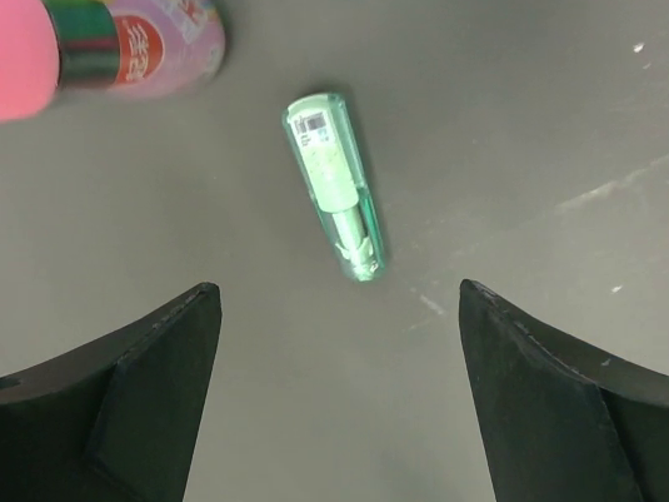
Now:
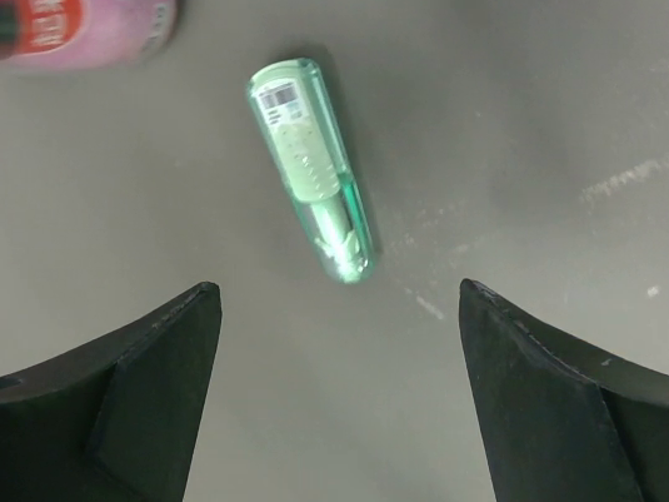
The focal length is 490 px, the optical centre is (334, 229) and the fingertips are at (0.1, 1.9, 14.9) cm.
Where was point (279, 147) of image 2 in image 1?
[308, 165]
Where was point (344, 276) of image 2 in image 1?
[358, 275]
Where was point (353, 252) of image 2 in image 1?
[367, 255]
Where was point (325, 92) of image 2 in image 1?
[349, 120]
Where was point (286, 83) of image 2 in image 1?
[318, 113]
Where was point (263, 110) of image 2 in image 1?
[296, 134]
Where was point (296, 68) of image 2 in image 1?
[326, 101]
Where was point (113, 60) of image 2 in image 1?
[174, 90]
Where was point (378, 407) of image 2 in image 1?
[384, 396]
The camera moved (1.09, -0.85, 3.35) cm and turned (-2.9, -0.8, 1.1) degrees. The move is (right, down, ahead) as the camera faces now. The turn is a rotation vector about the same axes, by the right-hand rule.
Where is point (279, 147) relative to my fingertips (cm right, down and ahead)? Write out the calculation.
Same point in image 1: (308, 165)
Lens distortion: small
With the camera's turn undone = (308, 165) rotated by (2.9, 0.8, -1.1) degrees = (313, 140)
Parallax in x = 313 - 279 = 34 px
Pixels from centre = 313 - 334 = -21 px
Depth = (focal length * move right - pixels from centre * move ahead) / parallax = (490 * 1.09 - (-21) * 3.35) / 34 = (534.1 - (-70.35)) / 34 = 604.45 / 34 = 17.8 cm
Right of the camera = (x - centre x) * depth / focal length = (279 - 334) * 17.8 / 490 = -2.0 cm
Down from the camera = (y - centre y) * depth / focal length = (147 - 229) * 17.8 / 490 = -3.0 cm
From the fingertips = (right, down, depth) - fingertips = (-2.0, -3.0, 17.8) - (0.1, 1.9, 14.9) = (-2.1, -4.9, 2.9) cm
Is that point where the fingertips would close? no
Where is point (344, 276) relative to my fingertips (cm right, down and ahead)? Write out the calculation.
Same point in image 1: (358, 275)
Lens distortion: small
With the camera's turn undone = (358, 275) rotated by (2.9, 0.8, -1.1) degrees = (365, 250)
Parallax in y = 250 - 276 = -26 px
Pixels from centre = 250 - 229 = 21 px
Depth = (focal length * move down - pixels from centre * move ahead) / parallax = (490 * (-0.85) - 21 * 3.35) / (-26) = (-416.5 - 70.35) / (-26) = -486.85 / (-26) = 18.7 cm
Right of the camera = (x - centre x) * depth / focal length = (344 - 334) * 18.7 / 490 = 0.4 cm
Down from the camera = (y - centre y) * depth / focal length = (276 - 229) * 18.7 / 490 = 1.8 cm
From the fingertips = (right, down, depth) - fingertips = (0.4, 1.8, 18.7) - (0.1, 1.9, 14.9) = (0.3, -0.1, 3.8) cm
Is that point where the fingertips would close? no
